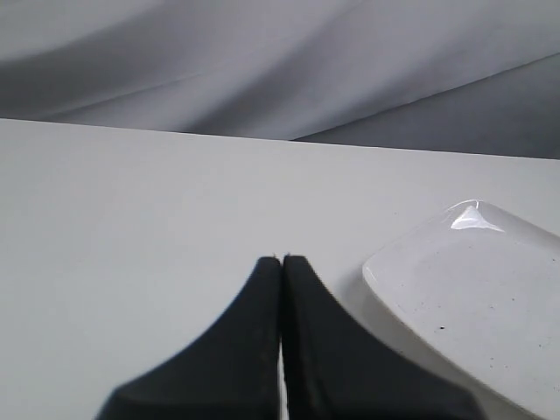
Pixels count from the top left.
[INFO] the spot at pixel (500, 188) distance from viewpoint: 57.2 cm
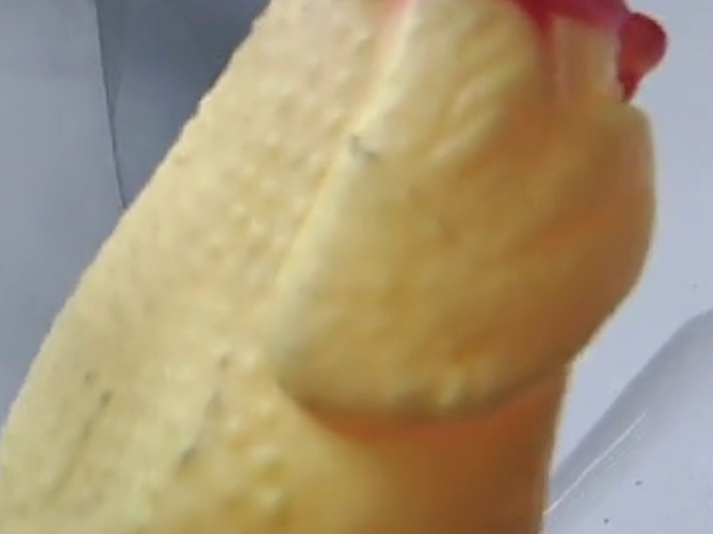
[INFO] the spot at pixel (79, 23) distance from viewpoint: 78.0 cm
